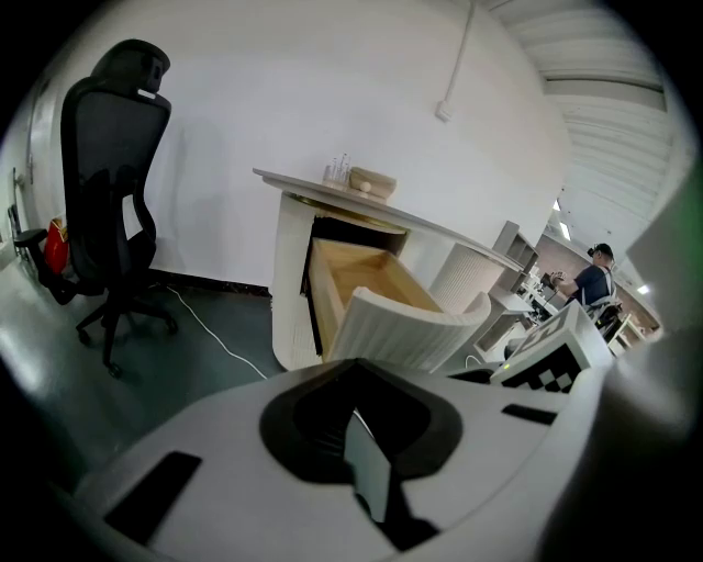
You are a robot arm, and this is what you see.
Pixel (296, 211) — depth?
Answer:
33.2 cm
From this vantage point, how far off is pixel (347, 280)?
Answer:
45.5 cm
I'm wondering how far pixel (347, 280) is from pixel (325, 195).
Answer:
26.6 cm
